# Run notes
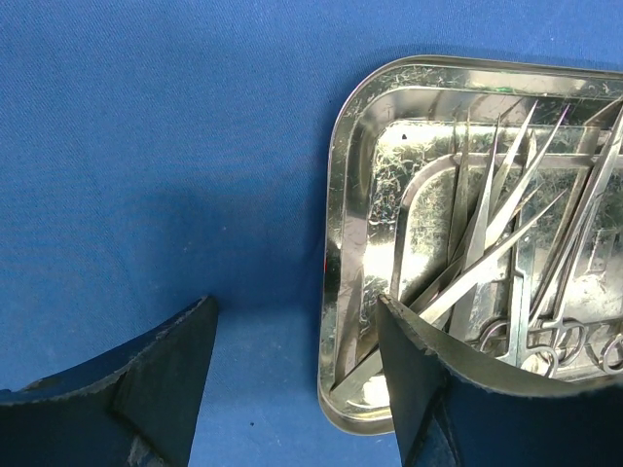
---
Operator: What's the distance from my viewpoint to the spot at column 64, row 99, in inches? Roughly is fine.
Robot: around 5in
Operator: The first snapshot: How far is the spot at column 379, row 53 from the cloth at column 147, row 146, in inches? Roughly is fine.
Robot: around 3in
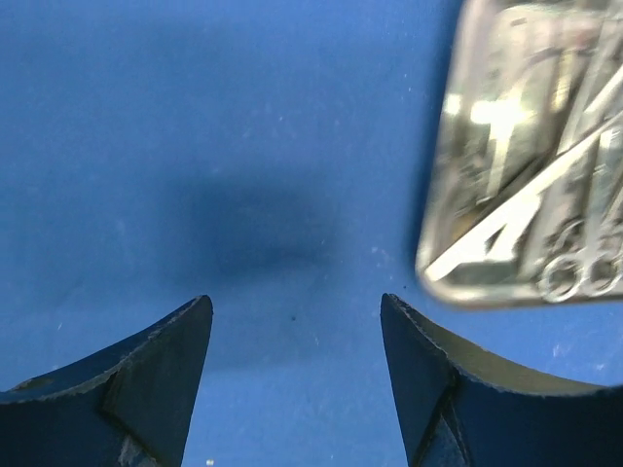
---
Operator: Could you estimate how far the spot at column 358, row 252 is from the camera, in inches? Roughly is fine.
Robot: around 7in
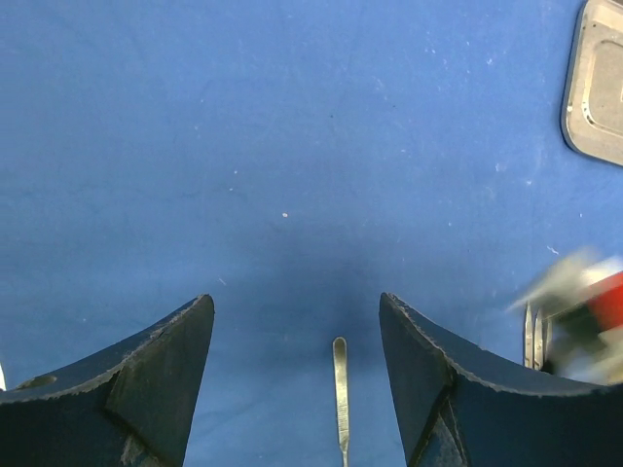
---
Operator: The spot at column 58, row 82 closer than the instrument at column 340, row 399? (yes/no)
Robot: yes
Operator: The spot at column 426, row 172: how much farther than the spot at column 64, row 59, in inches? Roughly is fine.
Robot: around 4in
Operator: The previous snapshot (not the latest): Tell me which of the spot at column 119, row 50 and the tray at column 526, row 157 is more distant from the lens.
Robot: the tray at column 526, row 157
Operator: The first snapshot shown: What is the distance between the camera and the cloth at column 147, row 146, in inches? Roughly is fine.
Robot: around 5in
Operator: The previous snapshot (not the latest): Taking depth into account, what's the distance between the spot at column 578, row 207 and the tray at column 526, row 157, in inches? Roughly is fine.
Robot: around 2in
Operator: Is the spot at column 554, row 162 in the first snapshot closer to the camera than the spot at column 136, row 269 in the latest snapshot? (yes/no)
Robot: yes
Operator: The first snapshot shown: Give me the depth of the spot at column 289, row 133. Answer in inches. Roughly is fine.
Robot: around 5in
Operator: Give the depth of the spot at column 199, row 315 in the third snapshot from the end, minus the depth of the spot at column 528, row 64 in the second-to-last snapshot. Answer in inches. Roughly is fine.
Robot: -2in
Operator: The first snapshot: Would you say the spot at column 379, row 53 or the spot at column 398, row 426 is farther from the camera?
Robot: the spot at column 379, row 53
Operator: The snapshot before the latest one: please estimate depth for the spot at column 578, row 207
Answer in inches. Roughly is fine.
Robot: around 8in
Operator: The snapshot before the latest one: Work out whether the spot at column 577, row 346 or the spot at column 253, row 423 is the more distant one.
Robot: the spot at column 577, row 346
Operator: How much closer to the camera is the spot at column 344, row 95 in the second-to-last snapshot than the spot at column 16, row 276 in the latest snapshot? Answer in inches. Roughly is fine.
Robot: 3in
